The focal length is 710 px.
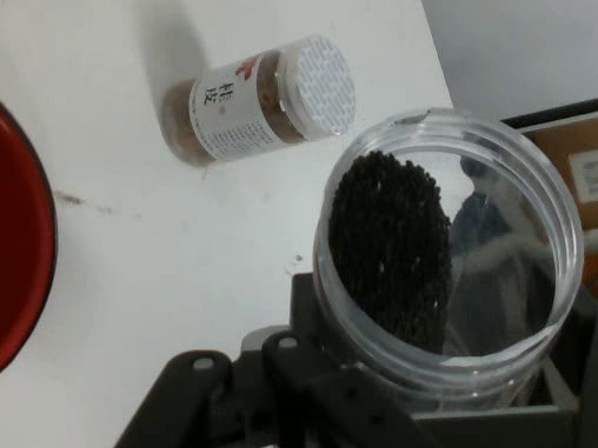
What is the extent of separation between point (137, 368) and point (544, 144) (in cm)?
113.7

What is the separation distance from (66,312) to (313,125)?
179 mm

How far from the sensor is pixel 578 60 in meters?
1.158

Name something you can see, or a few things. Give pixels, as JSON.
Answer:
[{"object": "jar", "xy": [447, 251]}]

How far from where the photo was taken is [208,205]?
511 mm

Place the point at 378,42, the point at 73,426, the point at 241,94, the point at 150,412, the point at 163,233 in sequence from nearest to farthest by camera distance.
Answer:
the point at 150,412 → the point at 73,426 → the point at 241,94 → the point at 163,233 → the point at 378,42

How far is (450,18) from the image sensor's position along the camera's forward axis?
47.76 inches

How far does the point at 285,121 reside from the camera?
431mm

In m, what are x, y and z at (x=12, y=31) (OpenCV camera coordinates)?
(-0.160, -0.108, 0.403)

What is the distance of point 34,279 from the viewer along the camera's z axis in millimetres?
330

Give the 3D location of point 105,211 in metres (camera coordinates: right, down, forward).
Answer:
(-0.118, -0.008, 0.438)

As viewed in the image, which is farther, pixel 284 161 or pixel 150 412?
pixel 284 161

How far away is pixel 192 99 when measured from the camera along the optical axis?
465 millimetres

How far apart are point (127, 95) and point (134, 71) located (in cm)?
1.9

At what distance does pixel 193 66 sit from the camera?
0.517 metres

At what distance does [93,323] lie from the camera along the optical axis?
0.421 m

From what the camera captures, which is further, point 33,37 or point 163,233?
point 163,233

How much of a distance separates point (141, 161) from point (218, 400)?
351 millimetres
